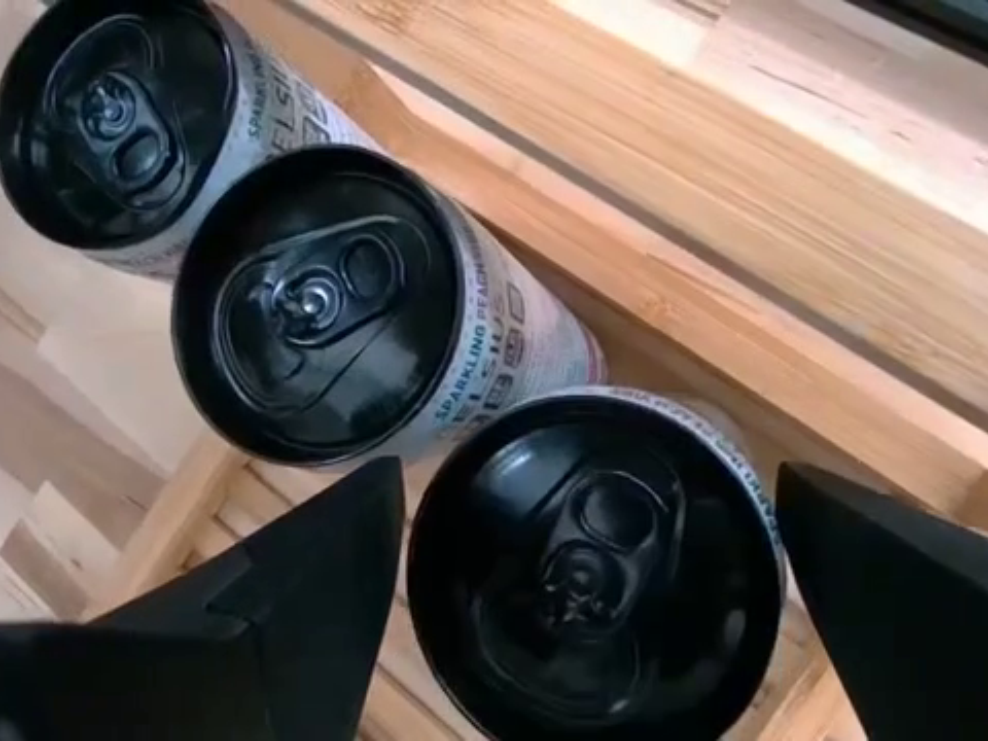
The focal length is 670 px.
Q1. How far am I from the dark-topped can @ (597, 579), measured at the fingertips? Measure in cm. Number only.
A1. 2.0

